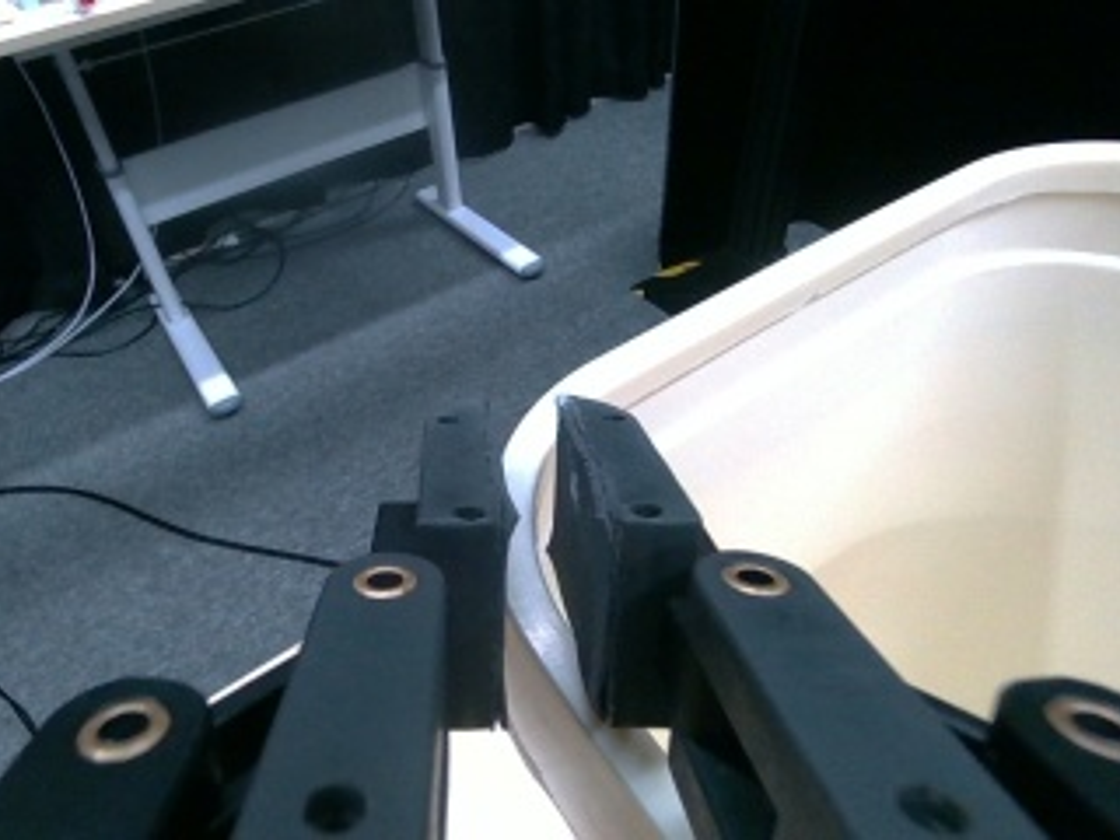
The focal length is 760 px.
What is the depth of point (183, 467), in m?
1.43
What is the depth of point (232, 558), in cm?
126.0
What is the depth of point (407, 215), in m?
2.01
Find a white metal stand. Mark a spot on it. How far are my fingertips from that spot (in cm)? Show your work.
Where the fingertips would meet: pixel (514, 472), depth ≈ 11.4 cm
White metal stand: pixel (166, 183), depth ≈ 159.6 cm
Forward = object depth − fingertip depth = 159.6 − 11.4 = 148.2 cm
Right of the fingertips ≈ -60.9 cm
Down from the fingertips ≈ -51.1 cm
Distance = √(forward² + right² + down²) = √(148.2² + (-60.9)² + (-51.1)²) = 168.2 cm
